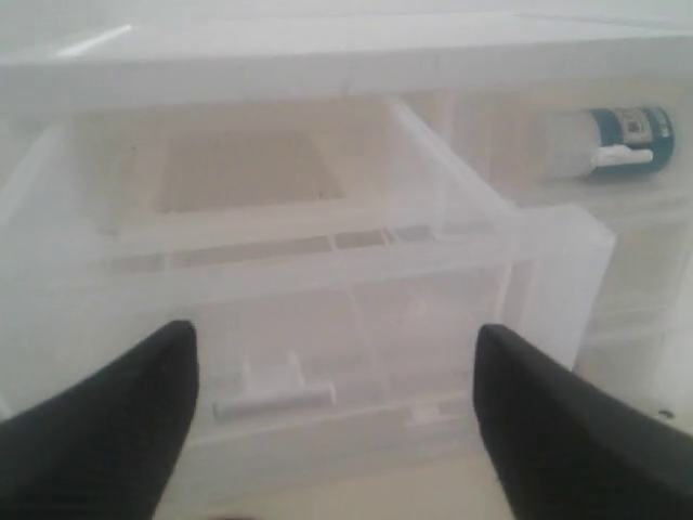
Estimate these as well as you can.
Could you work out the full three-part move from my fingertips to the bottle at (x=606, y=142), in mm? No need to be exact. Say it as you would aloud. -> One hundred thirty-five millimetres to the right, nineteen millimetres up, one hundred seventy-eight millimetres forward
